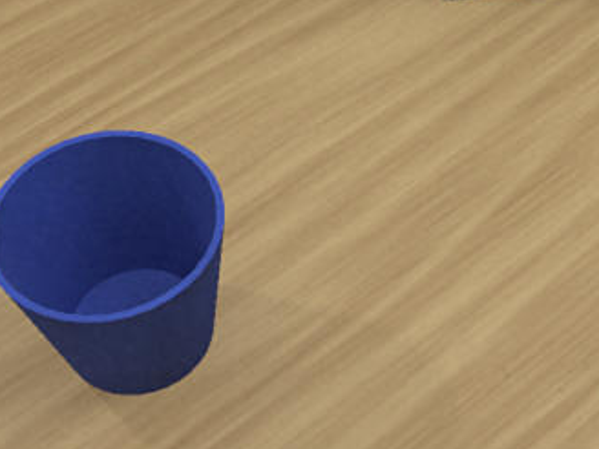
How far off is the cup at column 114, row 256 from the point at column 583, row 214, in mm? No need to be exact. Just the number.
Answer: 208
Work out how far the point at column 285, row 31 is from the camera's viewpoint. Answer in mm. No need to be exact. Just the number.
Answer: 664
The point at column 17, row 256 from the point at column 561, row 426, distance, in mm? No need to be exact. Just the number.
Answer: 225
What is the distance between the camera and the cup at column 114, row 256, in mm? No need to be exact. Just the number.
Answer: 571
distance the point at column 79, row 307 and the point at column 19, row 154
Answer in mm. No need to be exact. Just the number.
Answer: 97
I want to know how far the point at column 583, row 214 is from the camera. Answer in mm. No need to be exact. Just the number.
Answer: 584
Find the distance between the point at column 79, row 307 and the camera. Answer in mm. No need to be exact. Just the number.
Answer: 569
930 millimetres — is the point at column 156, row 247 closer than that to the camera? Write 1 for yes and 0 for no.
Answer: 1
